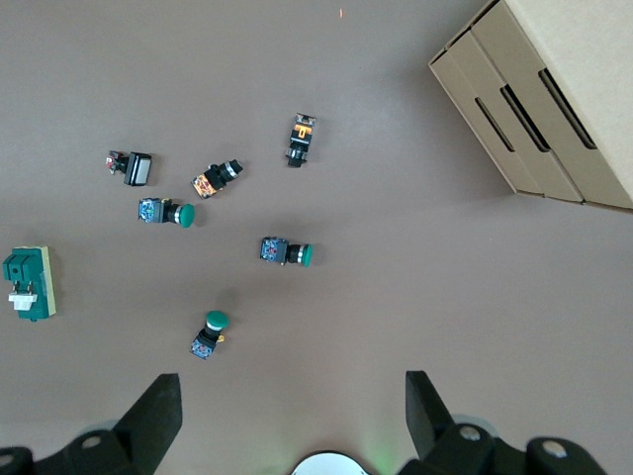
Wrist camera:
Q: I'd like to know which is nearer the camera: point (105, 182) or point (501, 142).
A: point (501, 142)
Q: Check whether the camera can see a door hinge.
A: no
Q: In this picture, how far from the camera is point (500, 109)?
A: about 455 mm
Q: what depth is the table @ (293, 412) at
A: about 686 mm
